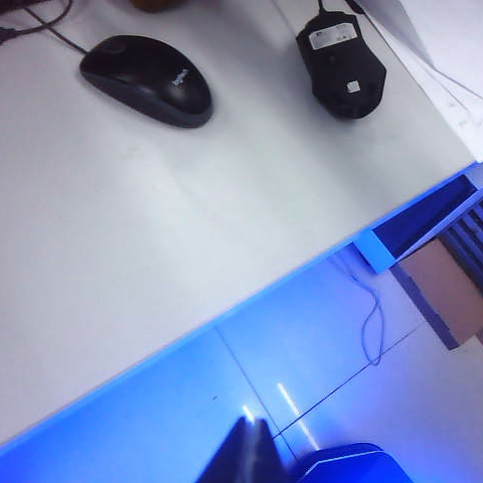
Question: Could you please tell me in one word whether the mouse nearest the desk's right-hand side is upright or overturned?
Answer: Overturned

Question: gripper pushed 6 inches where it points... still short of the mouse located at (340, 68)?
Answer: Yes

Question: The gripper should point straight at the mouse located at (340, 68). How far must it move in each in-plane direction? Answer in inches.
Answer: right by 1.8 and up by 0.6

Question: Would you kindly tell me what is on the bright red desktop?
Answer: The desktop is actually white or pale grey, and there are two computer mice on it.

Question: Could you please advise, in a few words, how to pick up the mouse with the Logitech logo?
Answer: Grip its sides gently, minding the cable.

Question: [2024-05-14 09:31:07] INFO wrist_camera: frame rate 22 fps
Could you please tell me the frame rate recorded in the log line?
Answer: 22 fps

